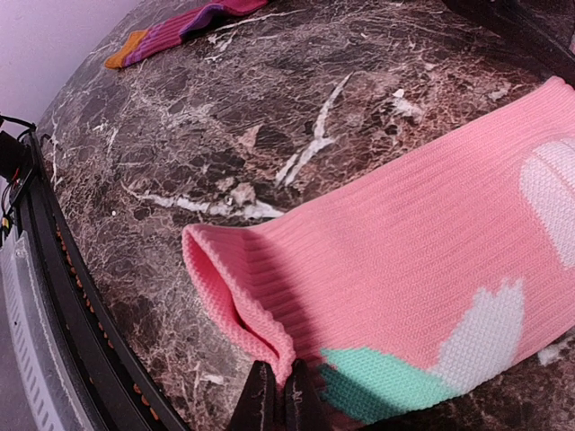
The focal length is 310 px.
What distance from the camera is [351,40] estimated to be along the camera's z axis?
0.159m

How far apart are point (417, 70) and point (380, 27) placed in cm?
4.9

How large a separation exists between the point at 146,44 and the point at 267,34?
0.609 ft

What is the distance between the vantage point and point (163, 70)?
25.0 centimetres

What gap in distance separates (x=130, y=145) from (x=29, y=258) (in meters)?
0.157

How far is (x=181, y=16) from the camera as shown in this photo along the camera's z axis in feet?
0.937

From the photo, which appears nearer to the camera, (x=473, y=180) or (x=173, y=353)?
(x=473, y=180)

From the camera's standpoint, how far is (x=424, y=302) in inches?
3.23

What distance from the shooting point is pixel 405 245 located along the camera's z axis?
0.307ft

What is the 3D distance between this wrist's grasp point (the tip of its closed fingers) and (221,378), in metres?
0.030

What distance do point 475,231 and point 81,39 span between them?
0.764 m

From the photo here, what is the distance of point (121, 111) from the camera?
0.835 ft

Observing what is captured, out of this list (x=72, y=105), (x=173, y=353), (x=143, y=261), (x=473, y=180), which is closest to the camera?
(x=473, y=180)

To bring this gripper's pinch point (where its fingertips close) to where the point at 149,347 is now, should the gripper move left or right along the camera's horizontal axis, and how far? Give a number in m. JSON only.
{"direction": "left", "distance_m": 0.062}

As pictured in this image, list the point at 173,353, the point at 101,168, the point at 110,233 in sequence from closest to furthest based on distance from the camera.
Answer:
the point at 173,353
the point at 110,233
the point at 101,168

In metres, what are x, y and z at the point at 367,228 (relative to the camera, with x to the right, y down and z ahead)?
(0.031, 0.004, 0.102)

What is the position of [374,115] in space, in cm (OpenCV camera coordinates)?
(4.3, -4.6, 13.0)

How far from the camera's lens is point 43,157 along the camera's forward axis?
334mm

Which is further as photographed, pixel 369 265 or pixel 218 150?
pixel 218 150

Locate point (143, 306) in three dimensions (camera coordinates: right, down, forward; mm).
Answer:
(-69, 46, 142)

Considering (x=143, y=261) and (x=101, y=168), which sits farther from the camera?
(x=101, y=168)

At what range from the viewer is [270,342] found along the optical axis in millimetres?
87

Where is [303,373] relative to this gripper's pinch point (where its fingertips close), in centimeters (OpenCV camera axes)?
(0.7, -0.7, -1.2)

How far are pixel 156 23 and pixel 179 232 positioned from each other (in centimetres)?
36.0

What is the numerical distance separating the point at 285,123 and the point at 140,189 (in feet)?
0.334

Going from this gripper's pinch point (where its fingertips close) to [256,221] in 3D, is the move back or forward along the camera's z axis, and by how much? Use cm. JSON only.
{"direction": "forward", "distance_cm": 4.0}

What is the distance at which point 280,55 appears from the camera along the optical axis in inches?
7.10
